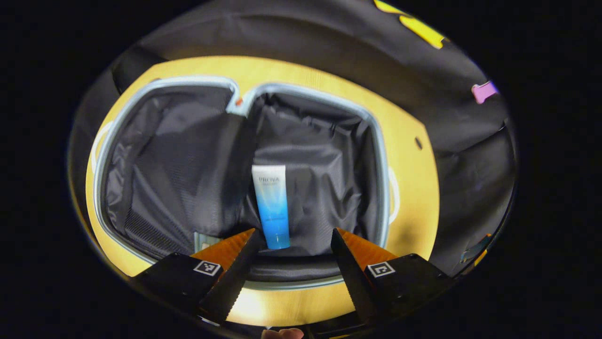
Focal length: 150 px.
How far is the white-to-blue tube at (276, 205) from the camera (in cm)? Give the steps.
True span ≈ 3.8 cm
Edges: (258, 207), (287, 205)
Span in the image = √((287 - 258)² + (207 - 205)²) = 29 px
Depth = focal length × true span / span in the image = 150 × 3.8 / 29 = 19.7 cm
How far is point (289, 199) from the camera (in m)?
0.213
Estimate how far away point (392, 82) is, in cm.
30.4
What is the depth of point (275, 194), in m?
0.195
